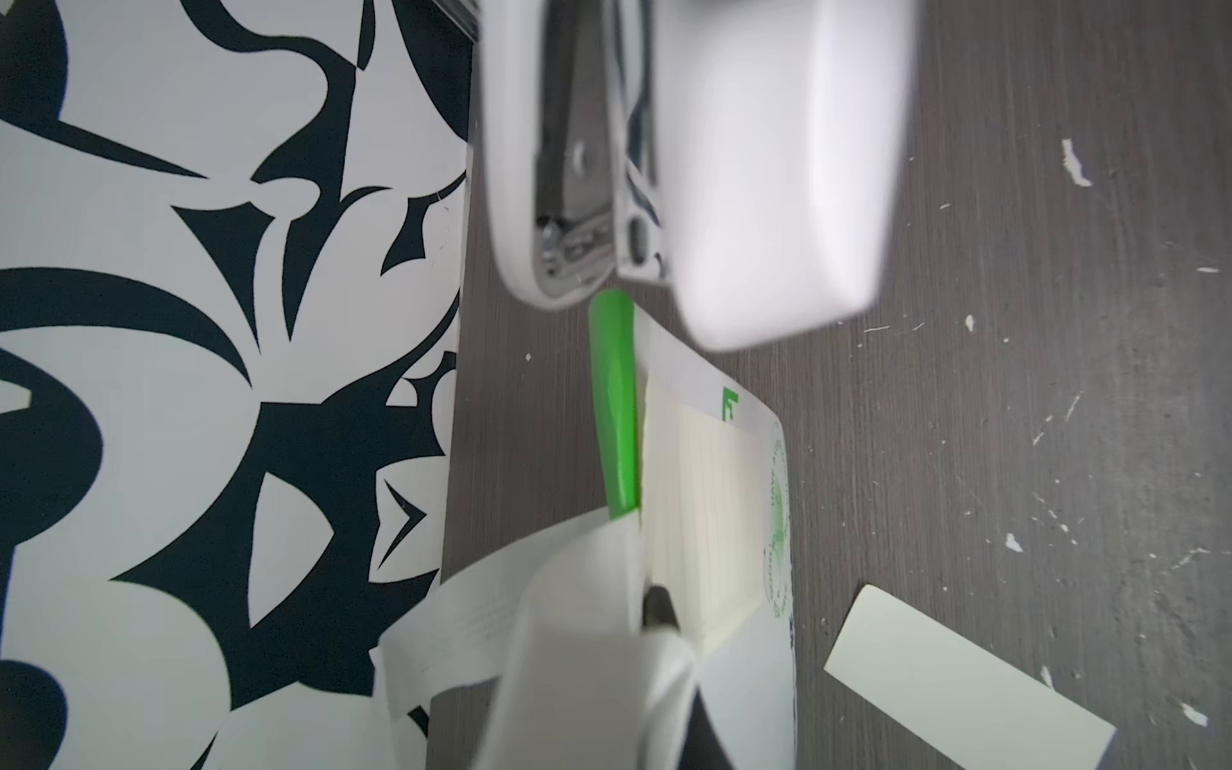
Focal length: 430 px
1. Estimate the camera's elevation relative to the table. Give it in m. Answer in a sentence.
It's 0.366 metres up.
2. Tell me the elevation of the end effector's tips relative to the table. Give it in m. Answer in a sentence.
I'd estimate 0.275 metres.
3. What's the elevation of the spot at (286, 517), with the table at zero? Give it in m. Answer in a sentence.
Its height is 0.146 metres.
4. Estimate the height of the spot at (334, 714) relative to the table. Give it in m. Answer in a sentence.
It's 0.093 metres up.
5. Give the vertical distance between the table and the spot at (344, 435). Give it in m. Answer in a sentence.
Its height is 0.104 metres.
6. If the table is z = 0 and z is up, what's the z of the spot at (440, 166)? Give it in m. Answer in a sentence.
It's 0.019 metres up.
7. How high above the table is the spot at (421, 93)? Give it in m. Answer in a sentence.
Its height is 0.049 metres.
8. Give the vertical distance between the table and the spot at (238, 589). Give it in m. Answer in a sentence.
Its height is 0.174 metres.
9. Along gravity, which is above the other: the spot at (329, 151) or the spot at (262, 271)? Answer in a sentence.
It's the spot at (262, 271).
